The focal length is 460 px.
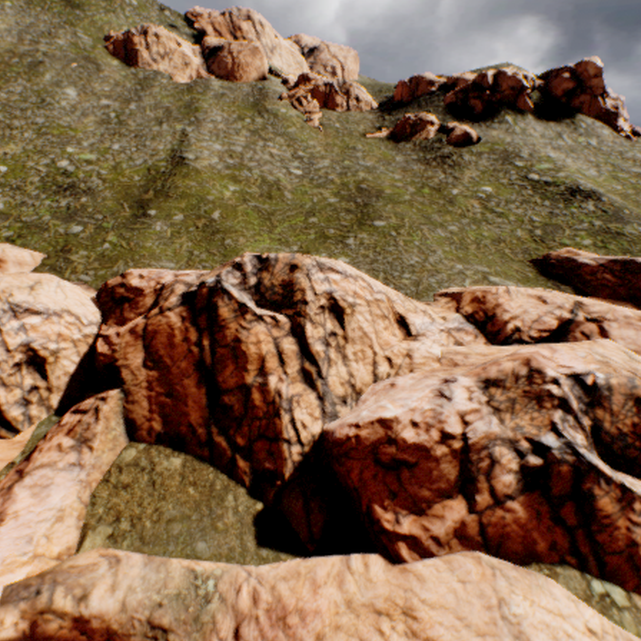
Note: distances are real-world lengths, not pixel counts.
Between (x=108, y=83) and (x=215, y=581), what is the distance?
67.2 metres

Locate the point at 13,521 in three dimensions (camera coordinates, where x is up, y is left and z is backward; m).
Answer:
(-7.89, 12.07, -17.57)

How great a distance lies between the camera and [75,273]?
34029 millimetres

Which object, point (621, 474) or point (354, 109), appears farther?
point (354, 109)

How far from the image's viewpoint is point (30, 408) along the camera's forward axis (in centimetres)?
2294

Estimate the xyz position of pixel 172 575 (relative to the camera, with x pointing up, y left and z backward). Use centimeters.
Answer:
(-905, 527, -1612)

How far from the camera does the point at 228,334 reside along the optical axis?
23.0 meters

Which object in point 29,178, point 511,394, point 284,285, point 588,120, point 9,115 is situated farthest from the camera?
point 588,120

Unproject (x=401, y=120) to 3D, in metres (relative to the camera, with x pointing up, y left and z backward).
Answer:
(27.29, -10.96, -62.78)

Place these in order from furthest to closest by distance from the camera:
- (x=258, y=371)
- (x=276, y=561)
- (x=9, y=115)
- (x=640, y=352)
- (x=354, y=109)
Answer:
(x=354, y=109) > (x=9, y=115) > (x=640, y=352) > (x=258, y=371) > (x=276, y=561)

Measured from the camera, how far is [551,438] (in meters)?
18.2

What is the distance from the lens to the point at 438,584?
1599cm

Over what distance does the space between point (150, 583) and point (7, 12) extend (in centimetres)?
8914

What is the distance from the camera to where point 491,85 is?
61.3m

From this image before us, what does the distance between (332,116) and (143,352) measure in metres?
53.9

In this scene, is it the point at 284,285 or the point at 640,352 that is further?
the point at 640,352

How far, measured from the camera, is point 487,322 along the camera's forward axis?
2888cm

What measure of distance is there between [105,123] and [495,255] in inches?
1872

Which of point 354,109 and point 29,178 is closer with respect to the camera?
point 29,178

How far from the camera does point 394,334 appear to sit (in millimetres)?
26898

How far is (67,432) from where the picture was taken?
21.4 metres

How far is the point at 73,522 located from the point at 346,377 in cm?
1374

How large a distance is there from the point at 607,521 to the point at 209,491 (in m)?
15.8
